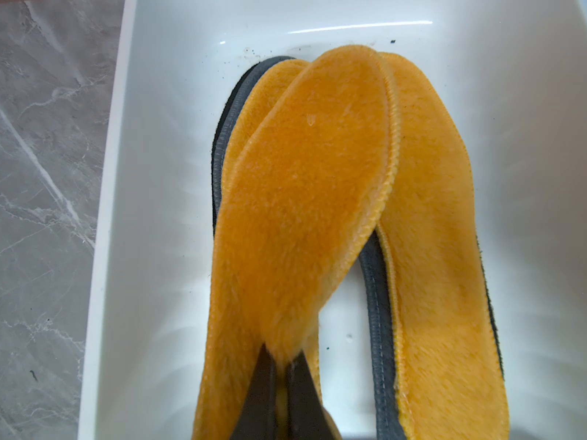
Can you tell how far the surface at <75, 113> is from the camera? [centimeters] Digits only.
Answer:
21.0
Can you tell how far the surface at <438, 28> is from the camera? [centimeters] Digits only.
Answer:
20.0
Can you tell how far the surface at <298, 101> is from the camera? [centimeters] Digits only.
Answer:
12.1
